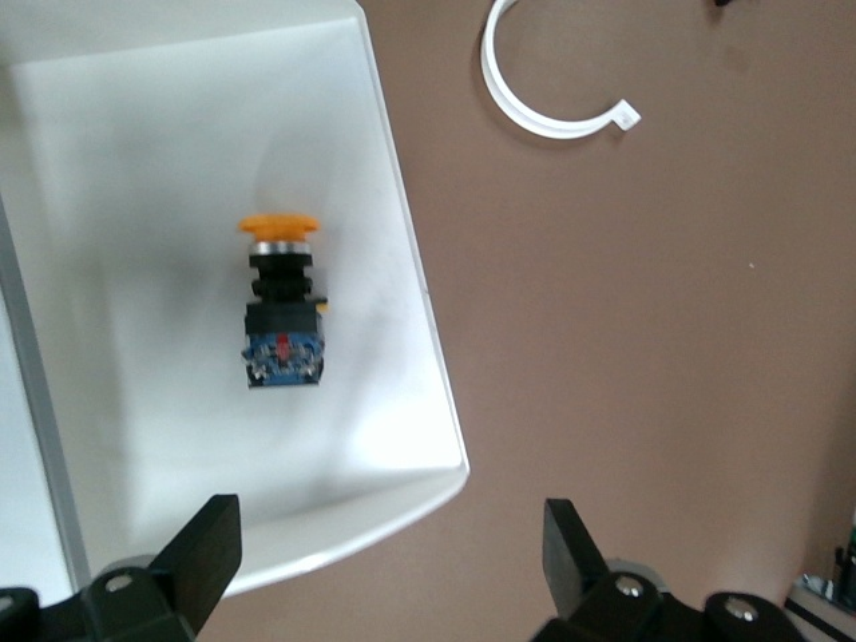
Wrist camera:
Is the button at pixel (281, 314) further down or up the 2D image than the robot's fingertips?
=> In the 2D image, the button at pixel (281, 314) appears further up.
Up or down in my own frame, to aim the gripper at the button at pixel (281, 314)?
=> The gripper should go up.
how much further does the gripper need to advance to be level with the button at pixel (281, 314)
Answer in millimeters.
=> 87 millimeters in the pointing direction.
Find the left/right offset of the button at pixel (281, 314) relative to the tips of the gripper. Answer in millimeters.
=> Looks like 59 millimeters left.
